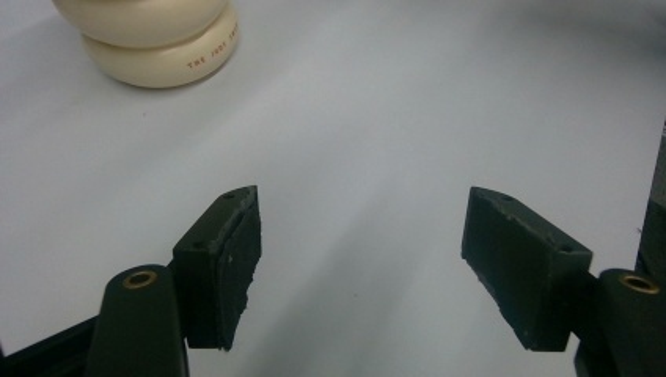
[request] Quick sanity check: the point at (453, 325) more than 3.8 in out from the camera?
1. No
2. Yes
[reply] 2. Yes
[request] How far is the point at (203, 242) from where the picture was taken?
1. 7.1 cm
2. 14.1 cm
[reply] 1. 7.1 cm
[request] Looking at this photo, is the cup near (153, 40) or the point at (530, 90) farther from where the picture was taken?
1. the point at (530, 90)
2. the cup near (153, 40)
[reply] 1. the point at (530, 90)
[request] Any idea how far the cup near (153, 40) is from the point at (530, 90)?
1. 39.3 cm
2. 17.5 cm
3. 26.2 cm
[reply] 3. 26.2 cm
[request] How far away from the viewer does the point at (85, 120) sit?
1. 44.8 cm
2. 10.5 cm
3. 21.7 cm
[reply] 3. 21.7 cm
